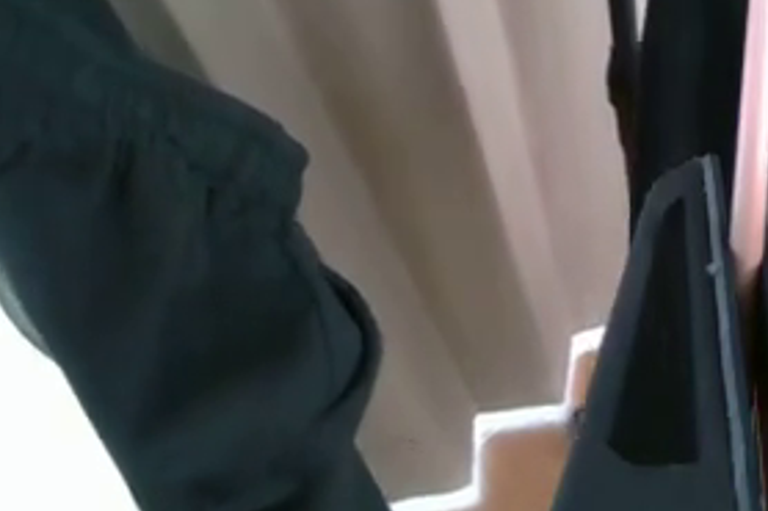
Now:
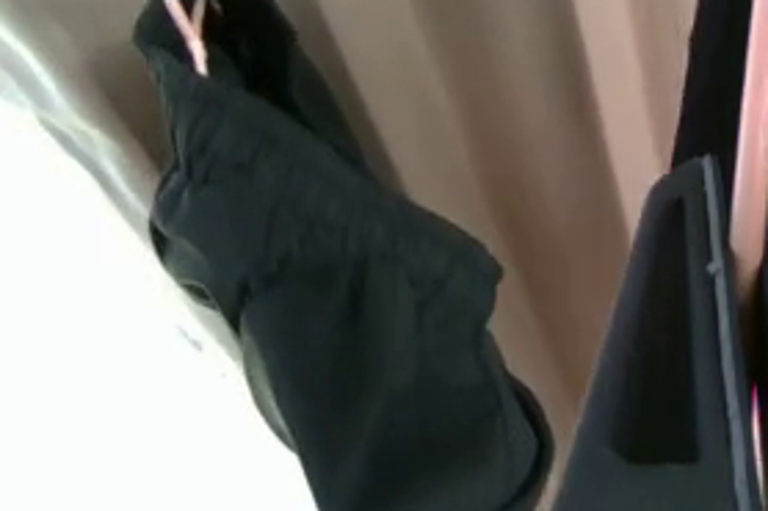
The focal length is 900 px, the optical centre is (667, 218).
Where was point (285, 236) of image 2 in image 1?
[15, 115]
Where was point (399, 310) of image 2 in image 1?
[176, 203]
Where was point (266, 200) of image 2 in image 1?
out of view
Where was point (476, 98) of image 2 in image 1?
out of view
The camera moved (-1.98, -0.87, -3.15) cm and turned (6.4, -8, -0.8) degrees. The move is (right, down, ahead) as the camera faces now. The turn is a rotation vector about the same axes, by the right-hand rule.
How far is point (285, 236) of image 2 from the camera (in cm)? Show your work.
Same point in image 1: (15, 115)
Lens distortion: too large to triangulate
Depth by eye ≈ 34.6 cm
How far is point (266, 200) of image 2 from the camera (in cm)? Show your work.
Same point in image 1: out of view, so can't triangulate
Depth by eye ≈ 34.1 cm
